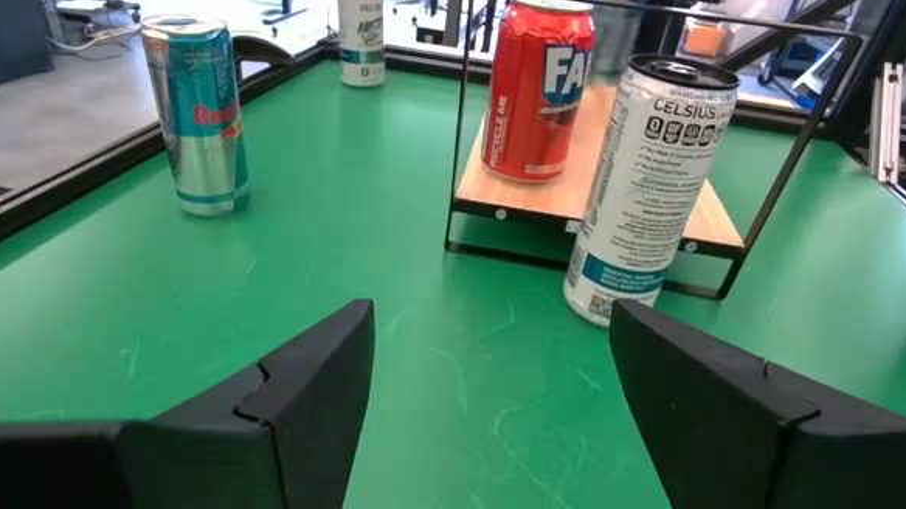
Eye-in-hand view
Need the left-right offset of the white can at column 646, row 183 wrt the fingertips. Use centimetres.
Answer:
right 9.2cm
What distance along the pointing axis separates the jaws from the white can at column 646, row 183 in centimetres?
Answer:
~15.5cm
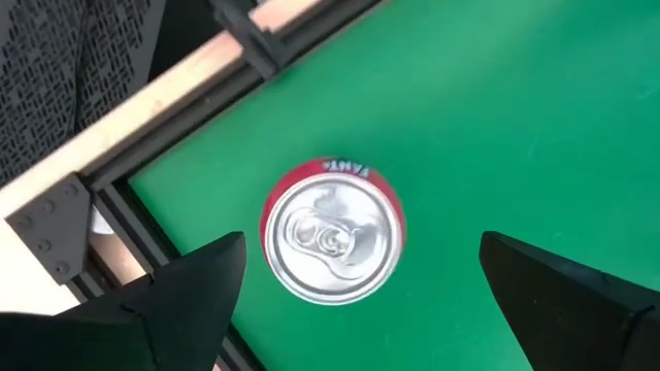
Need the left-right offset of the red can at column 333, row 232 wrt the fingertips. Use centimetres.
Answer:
left 1.0cm
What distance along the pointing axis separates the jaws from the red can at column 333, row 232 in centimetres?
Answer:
~2.1cm
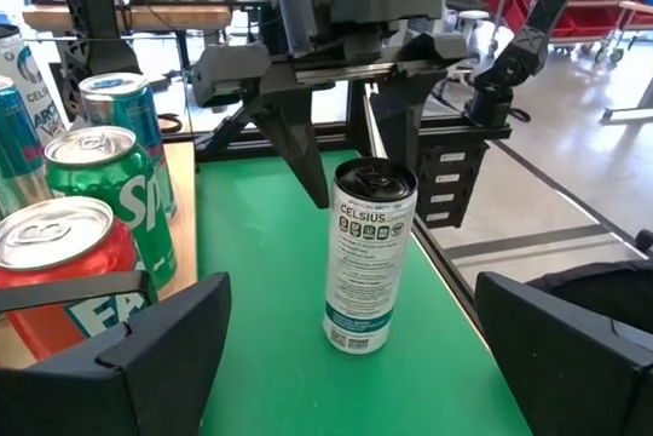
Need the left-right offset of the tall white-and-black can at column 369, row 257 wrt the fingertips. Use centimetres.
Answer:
right 2.5cm
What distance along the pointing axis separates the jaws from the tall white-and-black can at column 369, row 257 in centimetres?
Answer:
~14.9cm
